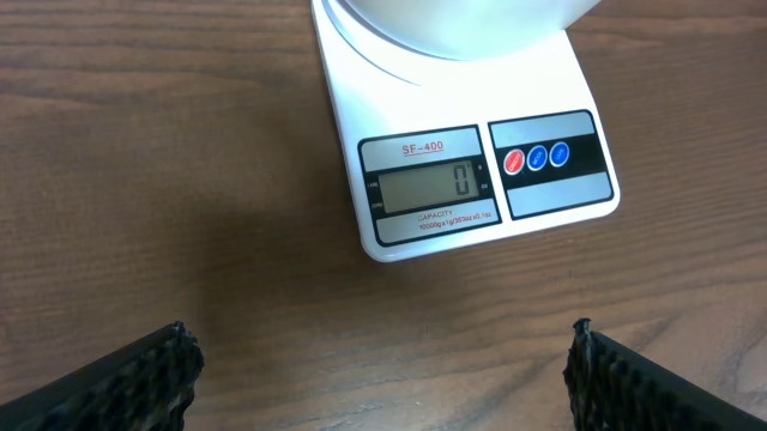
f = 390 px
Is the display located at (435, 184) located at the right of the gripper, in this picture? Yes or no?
yes

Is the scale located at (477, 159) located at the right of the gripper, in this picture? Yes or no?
yes

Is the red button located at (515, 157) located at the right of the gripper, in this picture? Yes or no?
yes

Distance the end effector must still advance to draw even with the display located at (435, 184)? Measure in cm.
11.8 cm

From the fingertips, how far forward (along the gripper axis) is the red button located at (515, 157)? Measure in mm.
135 mm

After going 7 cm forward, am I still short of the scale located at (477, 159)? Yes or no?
yes

